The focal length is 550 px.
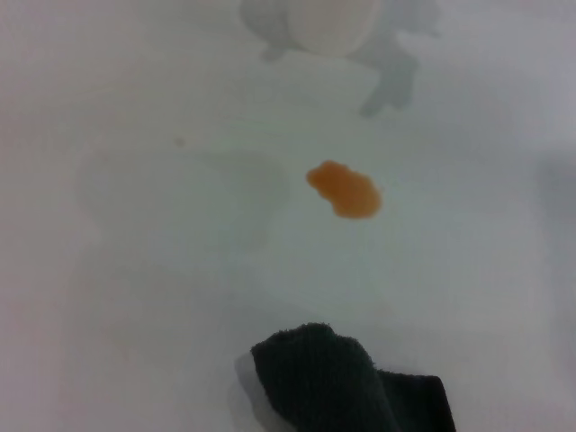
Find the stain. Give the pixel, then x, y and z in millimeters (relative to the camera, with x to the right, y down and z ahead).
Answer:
[345,189], at (34, -16, 295)

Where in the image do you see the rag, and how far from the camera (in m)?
[346,383], 0.202 m

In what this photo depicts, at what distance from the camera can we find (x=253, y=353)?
0.734 feet

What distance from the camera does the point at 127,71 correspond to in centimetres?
31.6

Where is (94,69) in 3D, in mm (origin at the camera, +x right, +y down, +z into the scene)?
(-106, -84, 312)

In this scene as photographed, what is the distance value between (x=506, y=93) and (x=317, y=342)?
24.8 cm

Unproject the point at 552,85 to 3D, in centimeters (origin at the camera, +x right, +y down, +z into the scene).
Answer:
(18.8, -9.2, 38.6)

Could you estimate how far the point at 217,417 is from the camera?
0.707ft

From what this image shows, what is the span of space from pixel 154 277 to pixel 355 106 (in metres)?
0.17

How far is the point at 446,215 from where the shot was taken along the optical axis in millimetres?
298

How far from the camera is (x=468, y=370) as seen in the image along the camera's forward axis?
9.74 inches

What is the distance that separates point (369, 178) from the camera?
30.4 cm

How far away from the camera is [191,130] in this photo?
0.983 ft

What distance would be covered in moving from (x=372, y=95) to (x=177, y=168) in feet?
0.45

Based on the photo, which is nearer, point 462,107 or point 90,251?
point 90,251

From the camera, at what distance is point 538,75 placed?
390 mm

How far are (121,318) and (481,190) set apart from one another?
208 millimetres

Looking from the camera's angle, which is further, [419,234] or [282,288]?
[419,234]

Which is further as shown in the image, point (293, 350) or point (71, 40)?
point (71, 40)
